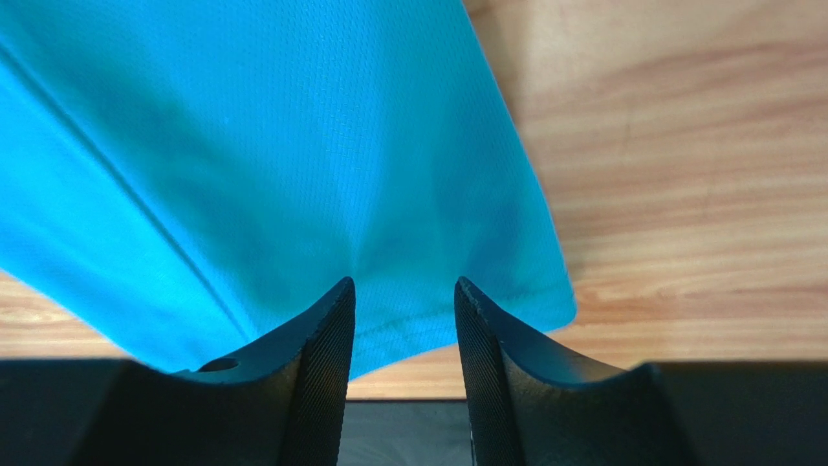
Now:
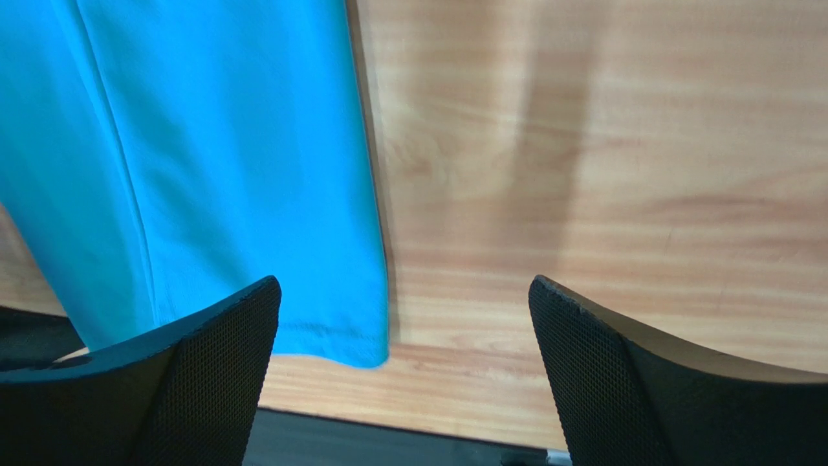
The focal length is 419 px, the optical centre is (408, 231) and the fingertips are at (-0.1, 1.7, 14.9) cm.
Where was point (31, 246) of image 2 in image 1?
out of view
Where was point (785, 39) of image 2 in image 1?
out of view
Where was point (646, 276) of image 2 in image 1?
[605, 187]
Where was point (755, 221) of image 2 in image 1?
[752, 82]
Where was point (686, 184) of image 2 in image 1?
[643, 43]
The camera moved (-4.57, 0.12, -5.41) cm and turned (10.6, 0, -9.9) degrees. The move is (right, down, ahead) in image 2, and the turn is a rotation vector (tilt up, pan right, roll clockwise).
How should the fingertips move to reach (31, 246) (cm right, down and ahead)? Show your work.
Same point in image 1: out of view, so can't triangulate
Depth ≈ 23.3 cm
Right of the camera ≈ -21.3 cm
Down from the camera ≈ 0.9 cm
From the fingertips = (right, down, depth) − fingertips = (-21.3, 0.9, 23.3) − (-0.1, 1.7, 14.9) = (-21.2, -0.8, 8.4) cm
Between the fingers? no
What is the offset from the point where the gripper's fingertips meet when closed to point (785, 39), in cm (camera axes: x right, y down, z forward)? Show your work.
Same point in image 1: out of view, so can't triangulate
Depth ≈ 14.3 cm
Right of the camera = (x − centre x) × depth / focal length = (785 − 408) × 14.3 / 419 = 12.9 cm
Down from the camera = (y − centre y) × depth / focal length = (39 − 231) × 14.3 / 419 = -6.6 cm
From the fingertips = (right, down, depth) − fingertips = (12.9, -6.6, 14.3) − (-0.1, 1.7, 14.9) = (13.0, -8.3, -0.6) cm
Between the fingers? no
